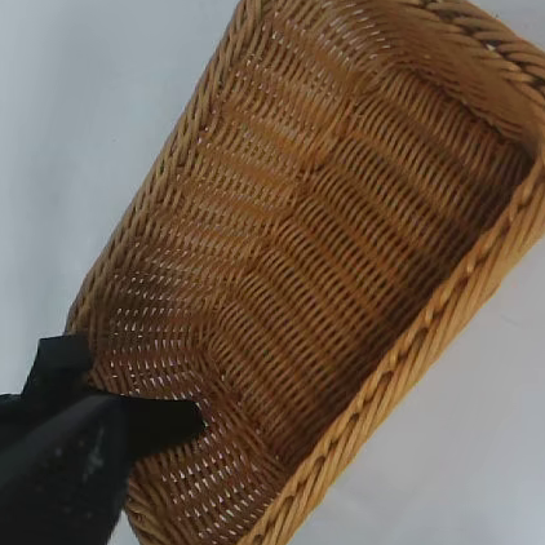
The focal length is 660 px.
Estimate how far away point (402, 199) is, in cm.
34.7
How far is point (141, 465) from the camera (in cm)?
33.7
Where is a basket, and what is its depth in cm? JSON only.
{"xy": [342, 275], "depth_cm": 36.4}
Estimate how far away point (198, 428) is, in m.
0.369
